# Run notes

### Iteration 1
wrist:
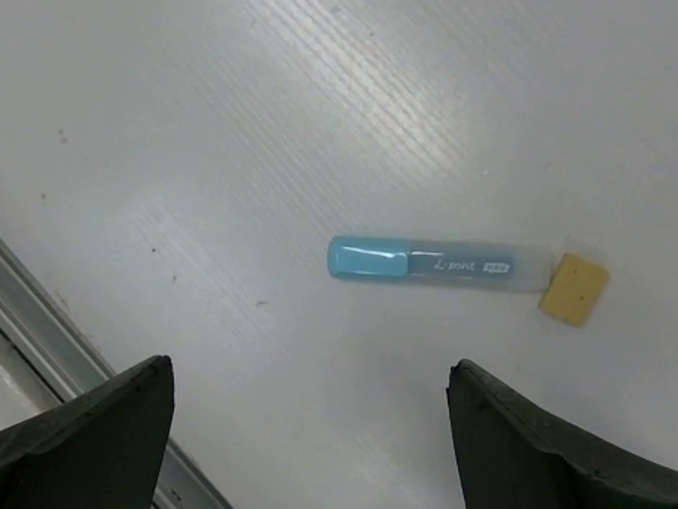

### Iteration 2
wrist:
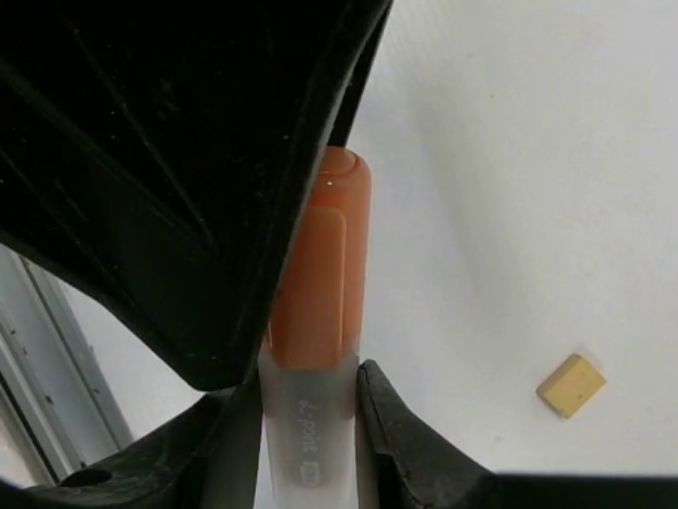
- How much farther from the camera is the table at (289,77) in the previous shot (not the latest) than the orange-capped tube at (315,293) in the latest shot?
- 0.216 meters.
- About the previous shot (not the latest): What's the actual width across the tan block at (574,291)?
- 0.026 meters.
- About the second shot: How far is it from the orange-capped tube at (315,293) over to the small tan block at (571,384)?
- 0.270 meters.
